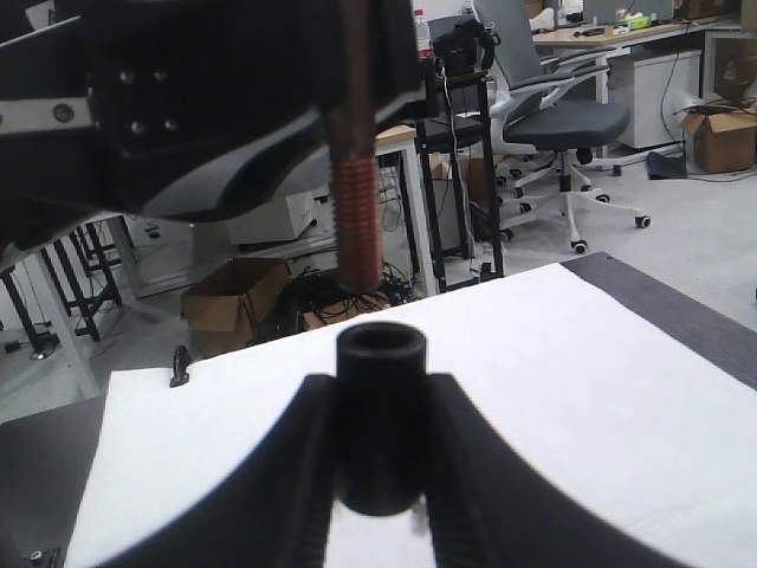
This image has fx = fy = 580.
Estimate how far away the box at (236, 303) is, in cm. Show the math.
Actual size ≈ 43.2 cm
Edge pixels: (192, 334), (288, 269)
Size in pixels = sqrt((288 - 192)^2 + (334 - 269)^2) = 116 px
Depth = focal length * actual size / size in pixels = 580 * 43.2 / 116 = 216.0 cm
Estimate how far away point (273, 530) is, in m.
0.066
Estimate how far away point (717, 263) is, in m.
2.177
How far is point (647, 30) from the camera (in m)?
3.167
